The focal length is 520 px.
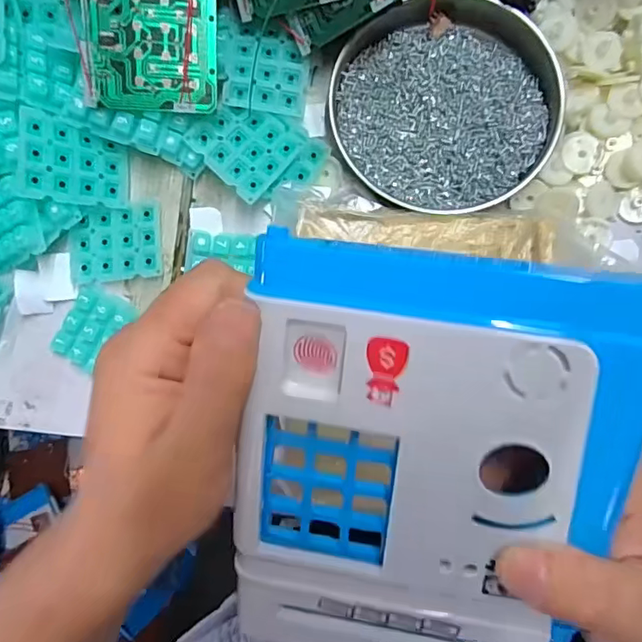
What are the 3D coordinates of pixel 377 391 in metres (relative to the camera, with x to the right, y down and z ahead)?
(0.018, 0.022, 0.163)

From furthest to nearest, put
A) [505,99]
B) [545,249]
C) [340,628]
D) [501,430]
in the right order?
1. [505,99]
2. [545,249]
3. [340,628]
4. [501,430]

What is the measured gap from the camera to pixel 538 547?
0.165m

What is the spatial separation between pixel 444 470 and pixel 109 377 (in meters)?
0.115

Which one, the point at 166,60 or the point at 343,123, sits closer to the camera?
the point at 166,60

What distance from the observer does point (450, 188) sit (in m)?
0.321

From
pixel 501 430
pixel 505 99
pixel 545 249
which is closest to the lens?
pixel 501 430

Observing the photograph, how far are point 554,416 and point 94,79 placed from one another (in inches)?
11.48

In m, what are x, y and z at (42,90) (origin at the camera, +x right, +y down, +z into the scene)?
(-0.161, -0.134, 0.298)

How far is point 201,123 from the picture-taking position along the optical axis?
1.036 feet

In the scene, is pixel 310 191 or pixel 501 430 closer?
pixel 501 430

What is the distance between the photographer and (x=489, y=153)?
31.3 centimetres

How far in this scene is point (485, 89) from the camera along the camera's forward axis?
1.047 feet

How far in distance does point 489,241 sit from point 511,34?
5.55 inches

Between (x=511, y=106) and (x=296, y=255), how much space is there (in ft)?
0.714

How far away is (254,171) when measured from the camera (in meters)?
0.316

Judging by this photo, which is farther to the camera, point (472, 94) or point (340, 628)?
point (472, 94)

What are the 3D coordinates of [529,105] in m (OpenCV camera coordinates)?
(0.128, -0.132, 0.313)

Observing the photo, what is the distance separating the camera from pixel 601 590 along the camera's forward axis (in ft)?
0.504

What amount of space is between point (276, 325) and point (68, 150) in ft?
0.709

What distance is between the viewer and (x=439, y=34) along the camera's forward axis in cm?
32.5

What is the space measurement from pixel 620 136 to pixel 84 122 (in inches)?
12.63

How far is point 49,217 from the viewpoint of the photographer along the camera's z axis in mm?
305
